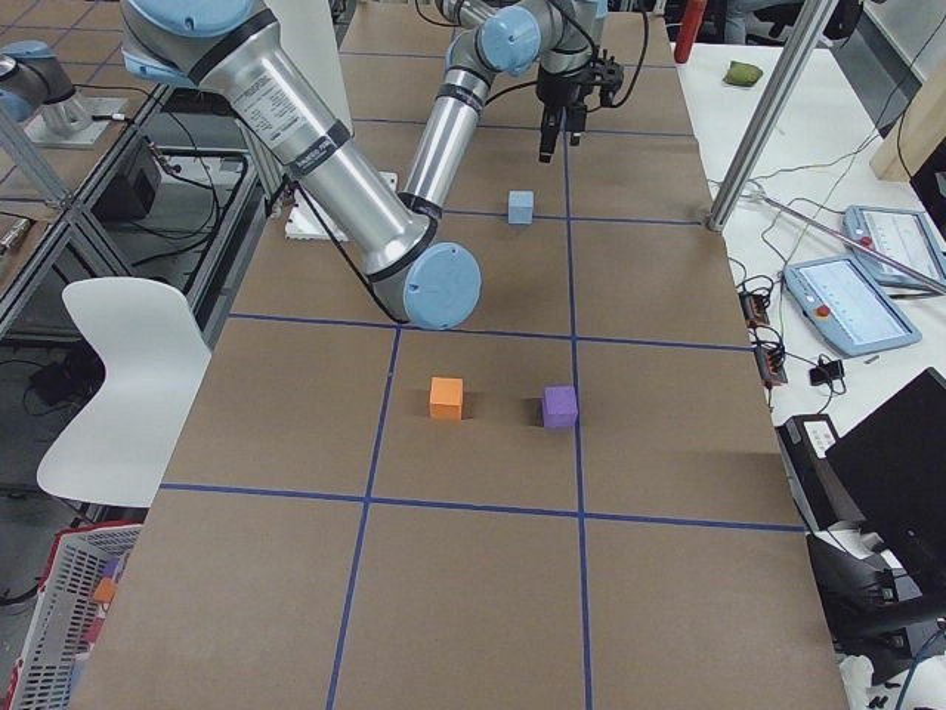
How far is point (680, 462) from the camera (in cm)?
106.1
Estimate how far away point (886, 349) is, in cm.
131.9
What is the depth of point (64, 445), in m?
1.50
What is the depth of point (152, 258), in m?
2.35
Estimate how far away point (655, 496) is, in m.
1.03
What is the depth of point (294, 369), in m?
1.18
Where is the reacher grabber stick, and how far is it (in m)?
(754, 190), 1.680 m
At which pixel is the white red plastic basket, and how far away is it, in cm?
(84, 567), 166.2 cm
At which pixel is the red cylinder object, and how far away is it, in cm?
(692, 21), 200.8 cm
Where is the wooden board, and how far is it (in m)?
(917, 133), 1.597 m
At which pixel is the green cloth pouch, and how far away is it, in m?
(739, 73), 2.018 m
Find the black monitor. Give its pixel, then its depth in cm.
(892, 465), 86.9 cm
